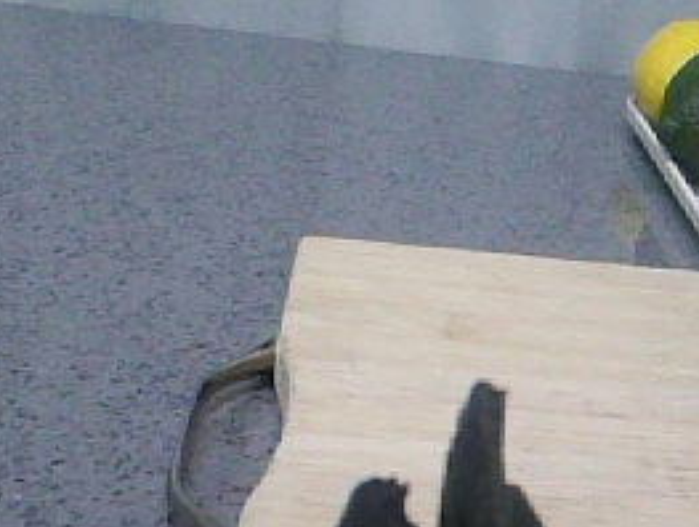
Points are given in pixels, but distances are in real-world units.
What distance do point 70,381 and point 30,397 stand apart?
1.3 cm

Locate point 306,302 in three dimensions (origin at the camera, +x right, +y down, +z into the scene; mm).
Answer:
(-12, 11, 368)

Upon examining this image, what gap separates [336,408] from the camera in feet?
1.019

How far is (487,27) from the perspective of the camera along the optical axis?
762 millimetres

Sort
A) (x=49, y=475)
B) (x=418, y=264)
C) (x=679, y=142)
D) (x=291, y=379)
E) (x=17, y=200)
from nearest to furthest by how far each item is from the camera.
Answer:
(x=49, y=475)
(x=291, y=379)
(x=418, y=264)
(x=17, y=200)
(x=679, y=142)

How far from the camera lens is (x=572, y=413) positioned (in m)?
0.317

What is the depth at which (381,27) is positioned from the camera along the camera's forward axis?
0.764 m

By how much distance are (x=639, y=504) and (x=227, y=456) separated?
9.9 centimetres

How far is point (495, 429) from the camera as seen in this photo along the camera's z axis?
0.435 ft

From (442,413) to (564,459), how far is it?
0.033 meters

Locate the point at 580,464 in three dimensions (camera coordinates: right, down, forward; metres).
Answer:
(0.053, 0.046, 0.294)

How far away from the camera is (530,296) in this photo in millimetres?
385

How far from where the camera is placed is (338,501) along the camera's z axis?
271mm

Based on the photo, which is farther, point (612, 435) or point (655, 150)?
point (655, 150)

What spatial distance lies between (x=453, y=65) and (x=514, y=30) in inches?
1.86

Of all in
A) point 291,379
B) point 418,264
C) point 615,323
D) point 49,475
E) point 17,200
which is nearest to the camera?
point 49,475

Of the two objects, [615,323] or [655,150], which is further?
[655,150]

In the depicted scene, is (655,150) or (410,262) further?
(655,150)

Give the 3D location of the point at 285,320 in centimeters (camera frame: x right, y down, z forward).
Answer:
(-1.7, 1.6, 35.5)

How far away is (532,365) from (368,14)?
0.455 meters

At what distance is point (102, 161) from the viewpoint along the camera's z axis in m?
0.521

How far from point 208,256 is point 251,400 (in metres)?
0.104

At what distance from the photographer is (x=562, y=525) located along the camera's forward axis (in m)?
0.270
